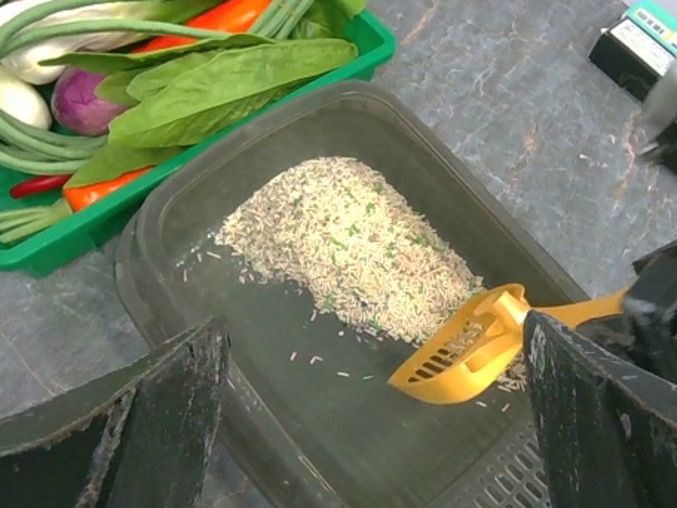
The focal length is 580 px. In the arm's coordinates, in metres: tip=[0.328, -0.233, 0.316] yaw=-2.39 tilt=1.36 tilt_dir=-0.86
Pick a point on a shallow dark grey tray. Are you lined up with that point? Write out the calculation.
Shallow dark grey tray: at (149, 287)
Going straight down, the gripper lands at: (315, 478)
Offset right in the picture ≈ -0.110 m
Offset up in the picture ≈ 0.097 m
Picture right, in the arm's axes = (cos(yaw), sin(yaw)) = (cos(-2.39), sin(-2.39)) = (-0.731, -0.683)
Picture up, in the arm's axes = (-sin(yaw), cos(yaw)) = (0.683, -0.731)
Move = offset right × picture right + offset up × picture up = -0.110 × (-0.731, -0.683) + 0.097 × (0.683, -0.731) = (0.147, 0.004) m
New position = tip + move = (0.328, -0.233) + (0.147, 0.004) = (0.475, -0.229) m
Distance to move = √(0.147² + 0.004²) = 0.147 m
Lined up (within 0.02 m)? 0.147 ≥ 0.02, so no
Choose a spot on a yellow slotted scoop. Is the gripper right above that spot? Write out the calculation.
Yellow slotted scoop: at (471, 343)
Going straight down, the gripper lands at: (315, 478)
Offset right in the picture ≈ 0.090 m
Offset up in the picture ≈ 0.069 m
Picture right, in the arm's axes = (cos(yaw), sin(yaw)) = (cos(-2.39), sin(-2.39)) = (-0.731, -0.683)
Picture up, in the arm's axes = (-sin(yaw), cos(yaw)) = (0.683, -0.731)
Move = offset right × picture right + offset up × picture up = 0.090 × (-0.731, -0.683) + 0.069 × (0.683, -0.731) = (-0.019, -0.112) m
New position = tip + move = (0.328, -0.233) + (-0.019, -0.112) = (0.309, -0.345) m
Distance to move = √((-0.019)² + (-0.112)²) = 0.114 m
Lined up (within 0.02 m)? 0.114 ≥ 0.02, so no
